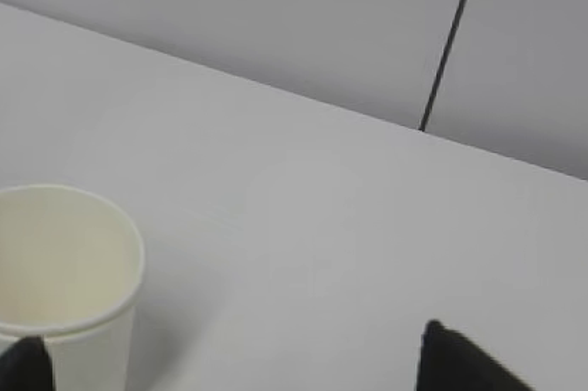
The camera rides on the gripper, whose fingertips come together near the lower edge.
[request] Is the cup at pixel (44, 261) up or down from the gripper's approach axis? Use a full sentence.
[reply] To aim directly at the cup at pixel (44, 261), the end effector must shift, in its own frame, down.
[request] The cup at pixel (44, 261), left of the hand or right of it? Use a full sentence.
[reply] Relative to my fingers, the cup at pixel (44, 261) is on my left.
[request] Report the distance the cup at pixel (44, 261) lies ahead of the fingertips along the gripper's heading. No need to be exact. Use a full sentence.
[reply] Depth-wise, along the approach, the cup at pixel (44, 261) lies in front of the fingers by 15 cm.
